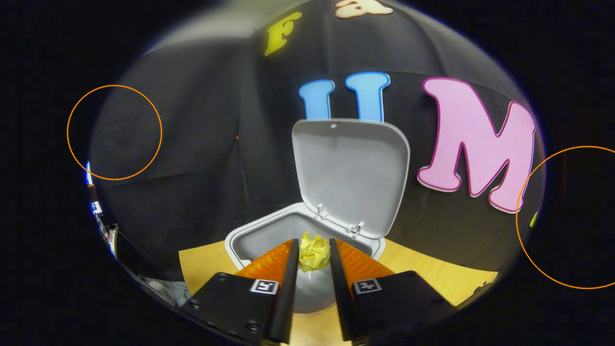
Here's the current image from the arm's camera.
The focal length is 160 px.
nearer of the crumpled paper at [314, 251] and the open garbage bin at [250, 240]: crumpled paper
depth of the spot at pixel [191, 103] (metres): 0.57
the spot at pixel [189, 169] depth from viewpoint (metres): 0.70
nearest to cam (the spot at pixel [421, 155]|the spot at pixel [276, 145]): spot at pixel [421, 155]
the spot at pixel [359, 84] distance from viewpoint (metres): 0.32
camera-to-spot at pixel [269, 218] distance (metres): 0.27
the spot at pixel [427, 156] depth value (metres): 0.27
